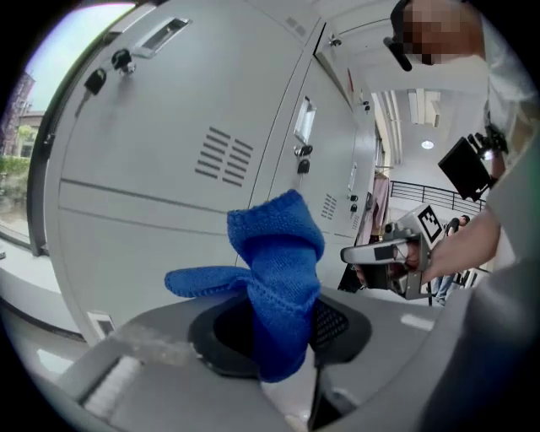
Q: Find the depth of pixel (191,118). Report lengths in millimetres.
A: around 114 mm
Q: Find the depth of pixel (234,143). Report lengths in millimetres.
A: around 157 mm
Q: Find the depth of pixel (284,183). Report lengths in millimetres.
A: around 231 mm
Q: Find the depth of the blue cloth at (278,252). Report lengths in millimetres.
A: around 84 mm
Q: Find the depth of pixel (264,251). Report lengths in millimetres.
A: around 86 mm
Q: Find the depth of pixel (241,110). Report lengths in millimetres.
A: around 148 mm
